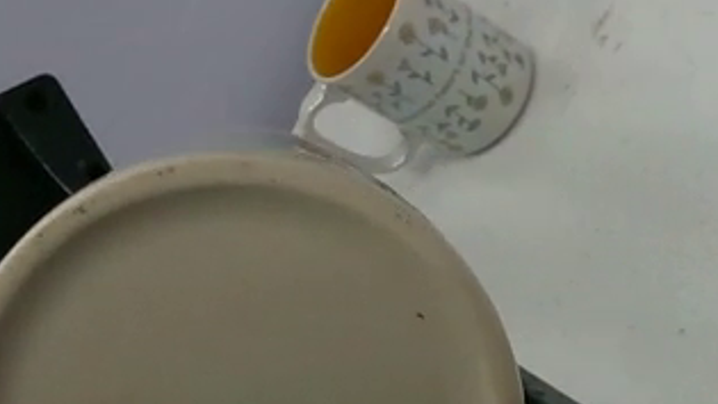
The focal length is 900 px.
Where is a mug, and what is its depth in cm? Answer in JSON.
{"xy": [400, 46], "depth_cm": 50.9}
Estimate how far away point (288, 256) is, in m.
0.112
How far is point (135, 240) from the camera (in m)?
0.112
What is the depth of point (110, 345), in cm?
11.3
